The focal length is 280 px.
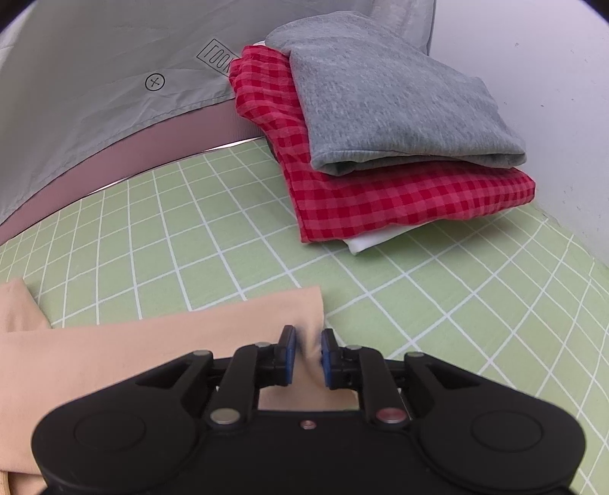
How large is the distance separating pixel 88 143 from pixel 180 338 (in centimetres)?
33.1

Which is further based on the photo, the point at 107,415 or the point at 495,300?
the point at 495,300

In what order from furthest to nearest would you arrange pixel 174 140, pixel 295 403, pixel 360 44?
pixel 174 140, pixel 360 44, pixel 295 403

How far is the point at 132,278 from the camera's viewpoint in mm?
196

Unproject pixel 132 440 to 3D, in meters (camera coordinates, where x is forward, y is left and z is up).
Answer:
(0.041, 0.036, -0.036)

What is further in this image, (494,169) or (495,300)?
(494,169)

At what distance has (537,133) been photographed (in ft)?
0.840

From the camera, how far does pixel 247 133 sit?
0.386 m

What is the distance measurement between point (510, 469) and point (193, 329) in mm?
160

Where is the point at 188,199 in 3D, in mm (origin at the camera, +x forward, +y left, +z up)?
(275, 129, 68)

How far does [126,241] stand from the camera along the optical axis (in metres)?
0.226

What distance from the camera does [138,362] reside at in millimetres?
141

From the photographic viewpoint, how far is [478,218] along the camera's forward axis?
267 millimetres

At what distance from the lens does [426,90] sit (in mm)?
179

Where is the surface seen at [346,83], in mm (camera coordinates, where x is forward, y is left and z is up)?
(165, -25, 123)

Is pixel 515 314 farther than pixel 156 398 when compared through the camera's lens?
Yes

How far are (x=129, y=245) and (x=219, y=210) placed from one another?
94 millimetres

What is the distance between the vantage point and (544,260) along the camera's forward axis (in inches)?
8.84

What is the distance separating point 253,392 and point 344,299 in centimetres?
12.8

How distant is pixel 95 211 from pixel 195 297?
21.2 cm

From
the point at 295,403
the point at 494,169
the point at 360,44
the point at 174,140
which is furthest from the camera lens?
the point at 174,140

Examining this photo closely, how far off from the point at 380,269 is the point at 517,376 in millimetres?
131

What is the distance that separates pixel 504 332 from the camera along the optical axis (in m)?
0.167
